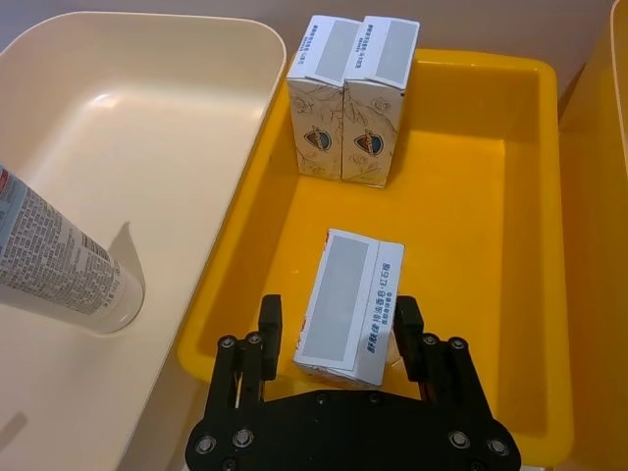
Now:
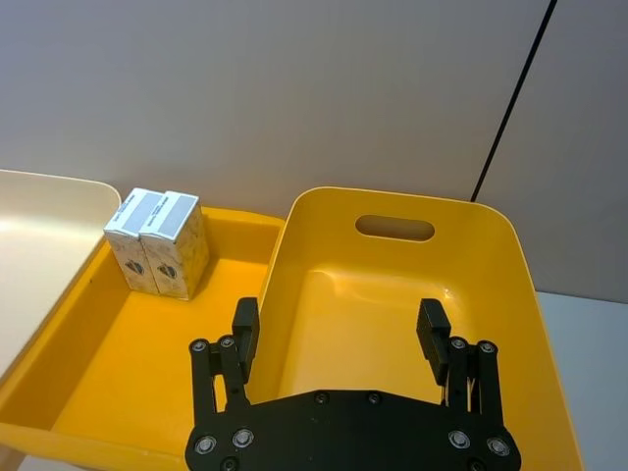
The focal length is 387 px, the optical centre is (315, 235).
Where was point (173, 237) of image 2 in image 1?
[402, 85]
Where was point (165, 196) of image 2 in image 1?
[366, 24]
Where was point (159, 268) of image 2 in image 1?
[357, 139]
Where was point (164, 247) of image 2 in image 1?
[381, 103]
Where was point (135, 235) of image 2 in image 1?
[338, 85]
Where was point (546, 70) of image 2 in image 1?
out of view
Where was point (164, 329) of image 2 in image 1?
[356, 227]
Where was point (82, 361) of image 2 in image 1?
[265, 269]
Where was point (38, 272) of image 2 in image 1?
[176, 153]
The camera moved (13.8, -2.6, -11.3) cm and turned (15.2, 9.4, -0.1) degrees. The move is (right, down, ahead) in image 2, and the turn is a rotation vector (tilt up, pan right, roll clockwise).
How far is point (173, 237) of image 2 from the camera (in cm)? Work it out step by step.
Match in image 1: (402, 85)
Lens distortion: small
With the camera's turn undone = (402, 85) rotated by (-15.2, -9.4, 0.1) degrees = (334, 197)
Shift in x = 334 − 173 = 161 px
Pixels from centre = 334 − 315 = 19 px
Depth = (focal length × move right − pixels from centre × move ahead) / shift = (387 × 13.8 − 19 × (-11.3)) / 161 = (5340.6 − (-214.7)) / 161 = 5555.3 / 161 = 34.5 cm
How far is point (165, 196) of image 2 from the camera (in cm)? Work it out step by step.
Match in image 1: (366, 24)
Lens distortion: small
With the camera's turn undone = (366, 24) rotated by (-15.2, -9.4, 0.1) degrees = (300, 144)
Shift in x = 300 − 165 = 135 px
Pixels from centre = 300 − 315 = -15 px
Depth = (focal length × move right − pixels from centre × move ahead) / shift = (387 × 13.8 − (-15) × (-11.3)) / 135 = (5340.6 − 169.5) / 135 = 5171.1 / 135 = 38.3 cm
